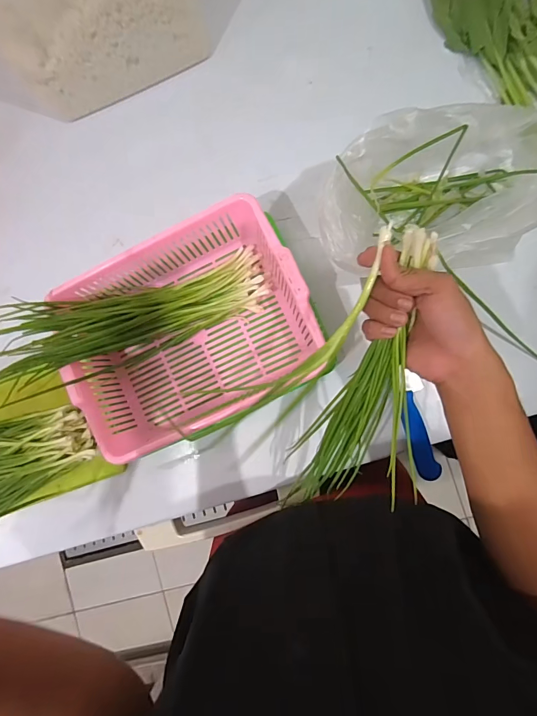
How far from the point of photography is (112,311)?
50.0cm

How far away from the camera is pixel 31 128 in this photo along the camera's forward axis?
1.942ft

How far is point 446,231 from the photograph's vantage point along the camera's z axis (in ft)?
1.416

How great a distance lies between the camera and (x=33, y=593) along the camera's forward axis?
151.8cm

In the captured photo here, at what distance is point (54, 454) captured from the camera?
0.539 metres

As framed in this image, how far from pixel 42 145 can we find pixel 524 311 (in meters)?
0.773

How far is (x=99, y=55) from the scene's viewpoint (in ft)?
1.633

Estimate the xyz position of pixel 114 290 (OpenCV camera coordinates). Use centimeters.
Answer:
(-22.2, -9.7, 53.4)

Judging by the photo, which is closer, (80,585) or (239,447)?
(239,447)

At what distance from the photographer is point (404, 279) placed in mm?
314

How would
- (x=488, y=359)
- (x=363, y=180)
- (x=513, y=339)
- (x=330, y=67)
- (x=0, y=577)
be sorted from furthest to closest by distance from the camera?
1. (x=0, y=577)
2. (x=330, y=67)
3. (x=513, y=339)
4. (x=363, y=180)
5. (x=488, y=359)

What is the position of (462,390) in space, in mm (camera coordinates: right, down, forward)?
(164, 27, 313)

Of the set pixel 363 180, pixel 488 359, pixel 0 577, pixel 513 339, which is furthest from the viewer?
pixel 0 577

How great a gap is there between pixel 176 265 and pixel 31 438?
0.319m

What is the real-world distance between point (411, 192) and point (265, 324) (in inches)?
10.65

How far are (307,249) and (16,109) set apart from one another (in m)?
0.512

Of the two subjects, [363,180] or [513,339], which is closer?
[363,180]

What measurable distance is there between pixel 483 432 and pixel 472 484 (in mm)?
57

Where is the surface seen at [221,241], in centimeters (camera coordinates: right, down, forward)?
(-6.7, -16.5, 52.9)

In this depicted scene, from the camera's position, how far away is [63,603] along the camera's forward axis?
153.8 centimetres

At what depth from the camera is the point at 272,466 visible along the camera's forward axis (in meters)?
0.537

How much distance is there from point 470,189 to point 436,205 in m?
0.055

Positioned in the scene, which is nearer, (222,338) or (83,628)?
(222,338)
